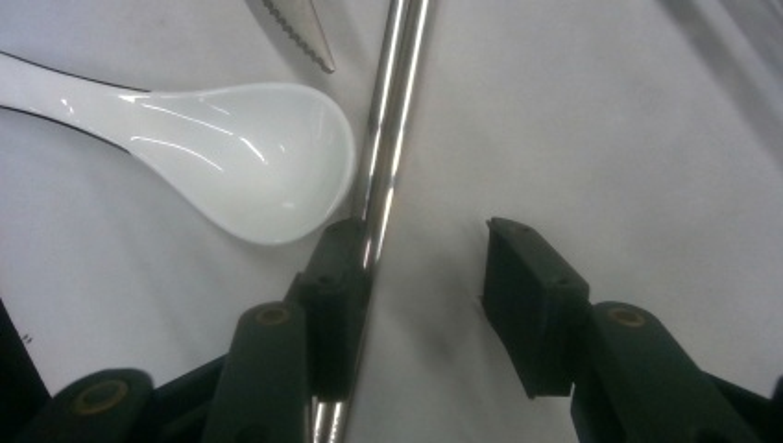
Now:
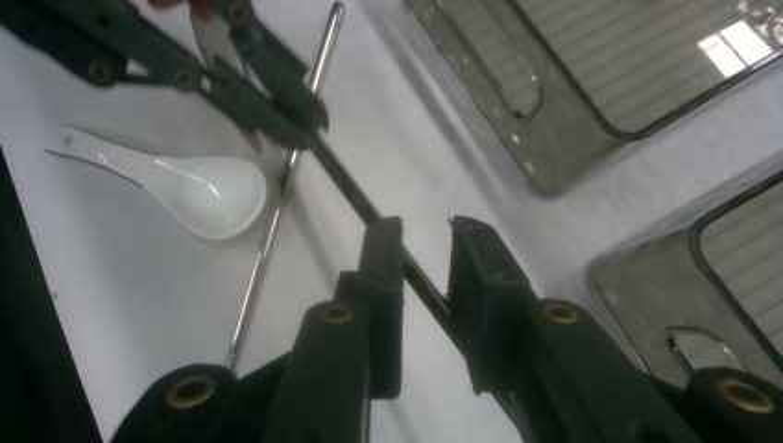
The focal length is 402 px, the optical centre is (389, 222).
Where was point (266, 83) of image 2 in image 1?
out of view
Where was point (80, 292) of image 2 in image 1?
[65, 332]
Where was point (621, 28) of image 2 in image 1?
out of view
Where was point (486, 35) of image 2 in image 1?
out of view
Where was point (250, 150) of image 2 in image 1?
[310, 66]
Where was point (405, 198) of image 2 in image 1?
[598, 137]
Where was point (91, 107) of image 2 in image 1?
[20, 13]
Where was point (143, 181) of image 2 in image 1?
[128, 143]
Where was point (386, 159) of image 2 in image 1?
[558, 66]
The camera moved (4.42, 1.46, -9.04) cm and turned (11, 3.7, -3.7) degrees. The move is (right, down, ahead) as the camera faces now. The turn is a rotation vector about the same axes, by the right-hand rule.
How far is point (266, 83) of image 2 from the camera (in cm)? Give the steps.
In image 1: out of view, so can't triangulate
Depth by eye ≈ 14.0 cm
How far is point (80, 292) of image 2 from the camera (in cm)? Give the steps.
In image 1: (65, 332)
Lens distortion: small
Corrected for the turn = (65, 332) rotated by (-11, -3.7, 3.7) degrees = (-17, 405)
Disparity in y = 405 - 292 = 113 px
Pixels from centre = 405 - 222 = 183 px
Depth = (focal length · move down - pixels from centre · move ahead) / disparity = (402 · 1.46 - 183 · (-9.04)) / 113 = (586.92 - (-1654.32)) / 113 = 2241.24 / 113 = 19.8 cm
